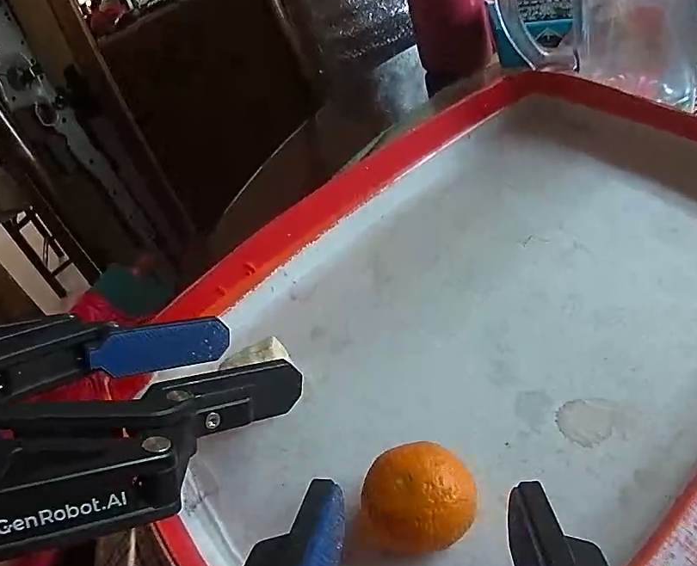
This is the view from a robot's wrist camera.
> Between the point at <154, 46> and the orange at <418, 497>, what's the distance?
111 cm
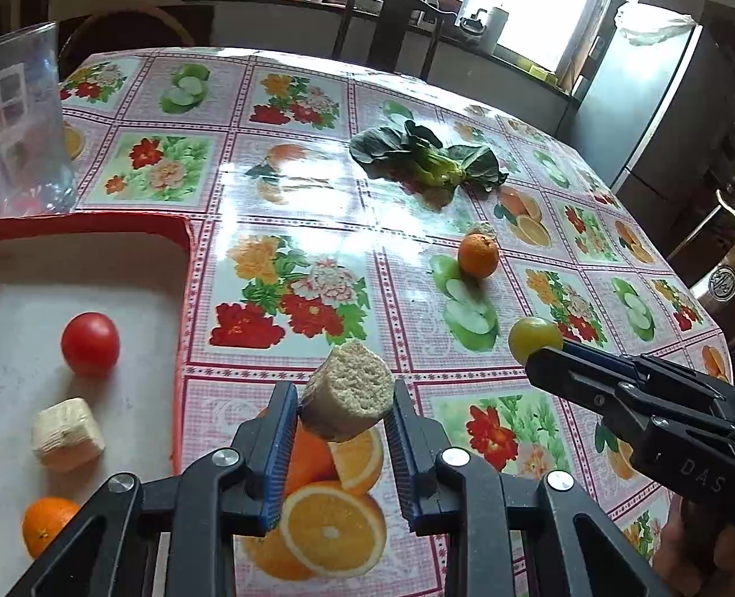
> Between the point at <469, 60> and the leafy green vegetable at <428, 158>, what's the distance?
136 cm
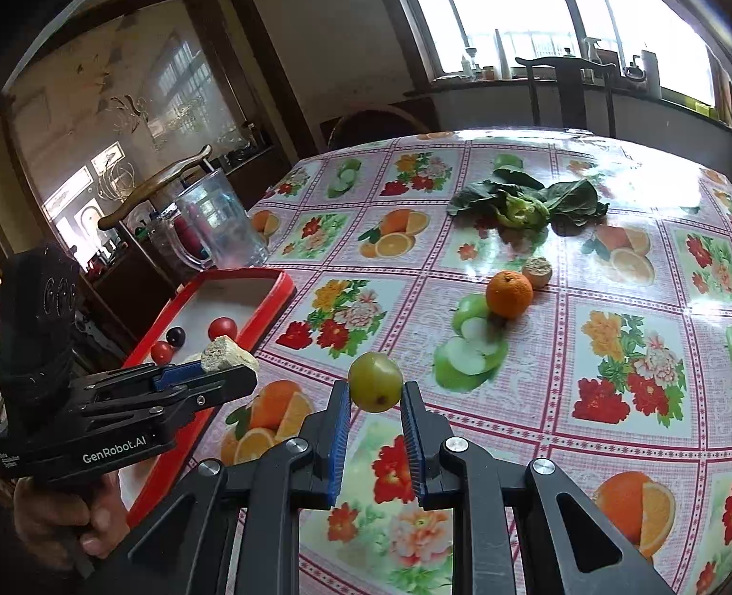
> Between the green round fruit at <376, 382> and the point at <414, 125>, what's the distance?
166 cm
